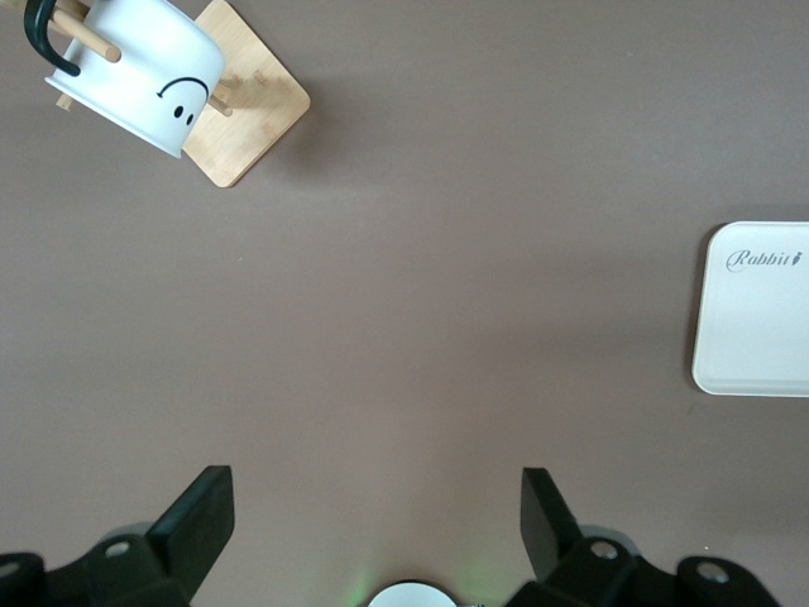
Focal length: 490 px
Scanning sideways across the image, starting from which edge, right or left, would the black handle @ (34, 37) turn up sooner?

Left

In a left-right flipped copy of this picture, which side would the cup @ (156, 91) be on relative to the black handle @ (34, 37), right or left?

Left

